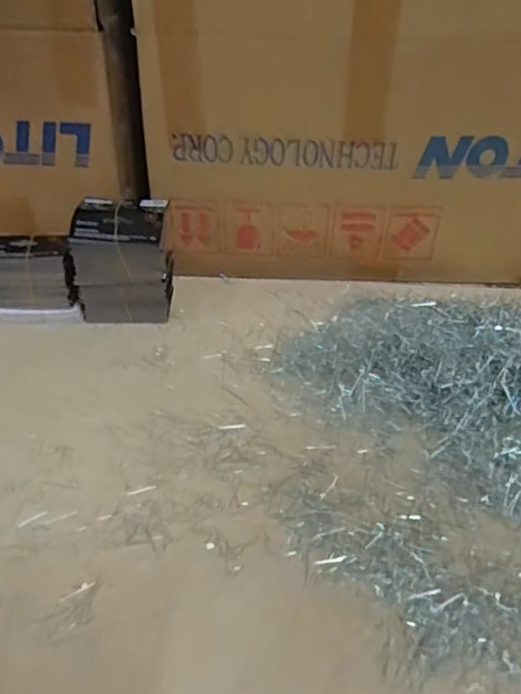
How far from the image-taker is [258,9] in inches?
25.41

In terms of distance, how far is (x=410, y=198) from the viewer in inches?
30.25

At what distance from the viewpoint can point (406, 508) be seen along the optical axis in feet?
1.688

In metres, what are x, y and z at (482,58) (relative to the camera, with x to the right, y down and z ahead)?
(0.240, -0.312, 0.671)

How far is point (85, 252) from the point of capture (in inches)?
26.00

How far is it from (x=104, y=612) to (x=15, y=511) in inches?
4.92

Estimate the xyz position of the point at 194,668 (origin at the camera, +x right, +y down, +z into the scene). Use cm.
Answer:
(-4.3, 21.1, 39.2)

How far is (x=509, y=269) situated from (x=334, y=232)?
0.245 m

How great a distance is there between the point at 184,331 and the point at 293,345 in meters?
0.145

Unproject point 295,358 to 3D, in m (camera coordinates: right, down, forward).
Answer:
(0.037, 0.013, 0.645)

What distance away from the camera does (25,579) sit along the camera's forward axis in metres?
0.445

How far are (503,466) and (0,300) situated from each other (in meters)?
0.576

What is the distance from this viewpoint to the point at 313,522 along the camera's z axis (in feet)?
1.633

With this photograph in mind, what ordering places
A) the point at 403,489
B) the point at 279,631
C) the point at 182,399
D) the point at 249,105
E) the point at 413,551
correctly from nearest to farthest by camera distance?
the point at 279,631, the point at 413,551, the point at 403,489, the point at 182,399, the point at 249,105

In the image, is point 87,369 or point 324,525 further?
point 87,369

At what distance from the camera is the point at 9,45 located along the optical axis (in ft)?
2.213

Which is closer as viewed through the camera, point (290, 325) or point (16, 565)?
point (16, 565)

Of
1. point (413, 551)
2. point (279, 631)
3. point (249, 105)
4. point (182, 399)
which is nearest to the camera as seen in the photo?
point (279, 631)

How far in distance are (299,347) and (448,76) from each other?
0.342 m

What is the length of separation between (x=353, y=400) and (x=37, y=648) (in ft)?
1.175

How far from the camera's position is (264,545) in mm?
476

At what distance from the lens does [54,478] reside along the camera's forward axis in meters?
0.530
